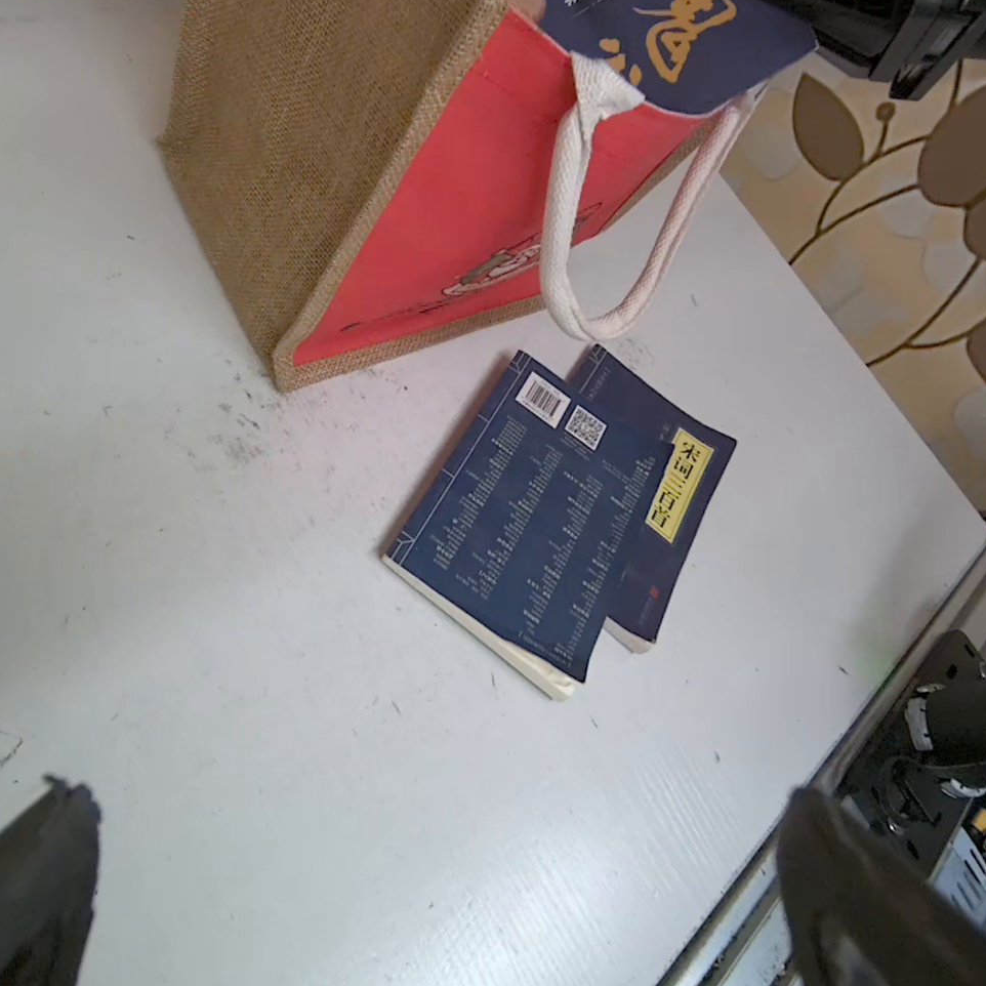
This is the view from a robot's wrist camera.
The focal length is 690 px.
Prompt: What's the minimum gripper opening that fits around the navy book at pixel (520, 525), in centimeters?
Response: Approximately 13 cm.

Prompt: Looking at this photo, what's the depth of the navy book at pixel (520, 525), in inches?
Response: Approximately 17 in.

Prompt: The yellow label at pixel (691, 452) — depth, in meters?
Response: Approximately 0.51 m.

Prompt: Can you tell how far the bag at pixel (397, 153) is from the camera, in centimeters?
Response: Approximately 30 cm.

